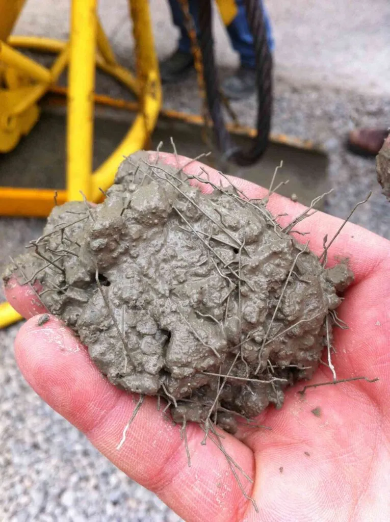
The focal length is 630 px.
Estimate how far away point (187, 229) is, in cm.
110.0
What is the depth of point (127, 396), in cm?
107.2
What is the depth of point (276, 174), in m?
1.813
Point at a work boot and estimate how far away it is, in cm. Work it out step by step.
Pixel: (240, 84)
Opposite edges: (225, 95), (255, 72)
Size in pixels = √((255 - 225)² + (95 - 72)²) = 38 px
Physical size ≈ 13.0 cm
Depth = focal length · physical size / size in pixels = 630 · 13.0 / 38 = 215.5 cm
